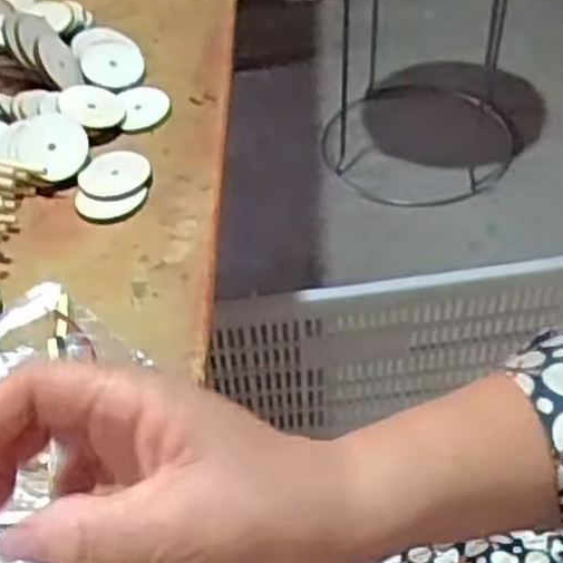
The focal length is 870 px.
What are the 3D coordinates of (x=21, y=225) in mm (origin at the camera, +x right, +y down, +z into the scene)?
(-154, -33, 509)

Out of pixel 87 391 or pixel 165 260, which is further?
pixel 165 260

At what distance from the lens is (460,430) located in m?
0.321

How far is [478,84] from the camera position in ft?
5.944

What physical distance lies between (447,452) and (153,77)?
1.238 feet

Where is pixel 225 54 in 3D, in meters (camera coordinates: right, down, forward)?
(-0.040, -0.159, 0.621)

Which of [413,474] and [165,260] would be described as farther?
[165,260]

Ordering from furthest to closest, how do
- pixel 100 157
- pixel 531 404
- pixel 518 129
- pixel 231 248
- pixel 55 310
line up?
pixel 518 129 > pixel 231 248 > pixel 100 157 > pixel 55 310 > pixel 531 404

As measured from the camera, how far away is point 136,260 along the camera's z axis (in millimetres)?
488

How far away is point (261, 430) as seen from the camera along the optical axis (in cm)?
28.6

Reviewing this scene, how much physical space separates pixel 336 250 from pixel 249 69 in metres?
0.531

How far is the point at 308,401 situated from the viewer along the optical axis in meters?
1.151

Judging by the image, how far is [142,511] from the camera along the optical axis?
0.860 ft

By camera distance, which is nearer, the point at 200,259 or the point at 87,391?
the point at 87,391

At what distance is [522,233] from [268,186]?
0.446 metres

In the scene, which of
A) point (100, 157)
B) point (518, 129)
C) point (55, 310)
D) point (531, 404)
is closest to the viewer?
point (531, 404)

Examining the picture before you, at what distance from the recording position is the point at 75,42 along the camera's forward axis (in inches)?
23.49

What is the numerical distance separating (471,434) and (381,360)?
800 mm

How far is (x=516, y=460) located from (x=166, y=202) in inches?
10.62

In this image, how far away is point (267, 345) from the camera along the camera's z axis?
106.2 cm

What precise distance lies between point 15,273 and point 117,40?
0.686 feet

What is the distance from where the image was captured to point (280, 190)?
4.961 ft

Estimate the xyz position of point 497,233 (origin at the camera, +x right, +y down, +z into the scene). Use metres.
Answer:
(0.373, -0.082, 1.553)
